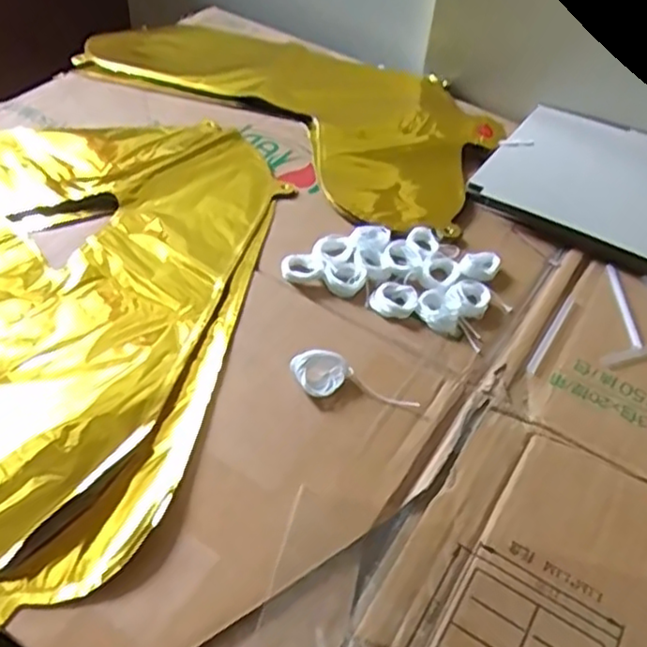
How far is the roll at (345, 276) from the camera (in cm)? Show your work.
Endpoints: (323, 279), (367, 279)
Actual span ≈ 3.0 cm
Apparent span = 367 - 323 = 44 px
Focal length ≈ 690 px
Depth = focal length * actual span / apparent span = 690 * 3.0 / 44 = 47.0 cm
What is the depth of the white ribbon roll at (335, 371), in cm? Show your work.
Endpoints: (303, 390), (419, 403)
Actual span ≈ 6.7 cm
Apparent span = sqrt((419 - 303)^2 + (403 - 390)^2) = 117 px
Depth = focal length * actual span / apparent span = 690 * 6.7 / 117 = 39.5 cm
